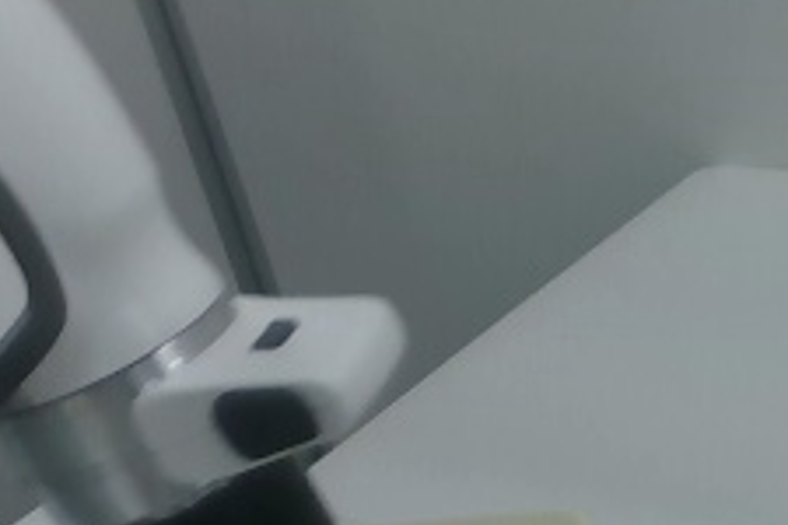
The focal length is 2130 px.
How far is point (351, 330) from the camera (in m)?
0.667
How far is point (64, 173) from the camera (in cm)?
63.1
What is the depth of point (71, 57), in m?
0.639
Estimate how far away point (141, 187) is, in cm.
65.5
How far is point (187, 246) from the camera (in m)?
0.678
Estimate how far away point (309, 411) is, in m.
0.651
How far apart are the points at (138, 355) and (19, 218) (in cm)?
5.7
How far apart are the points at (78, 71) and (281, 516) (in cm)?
15.3
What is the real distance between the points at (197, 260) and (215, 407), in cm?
5.5
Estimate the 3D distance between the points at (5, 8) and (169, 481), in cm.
14.9
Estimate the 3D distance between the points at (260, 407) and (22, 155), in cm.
10.1
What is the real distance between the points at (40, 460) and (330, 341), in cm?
10.0
